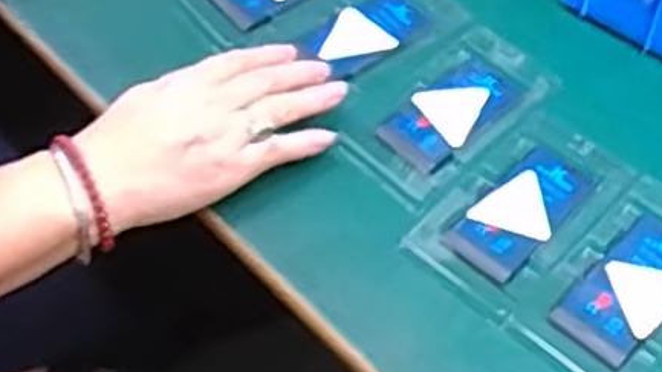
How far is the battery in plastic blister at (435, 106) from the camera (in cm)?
60.9
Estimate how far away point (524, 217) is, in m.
0.56
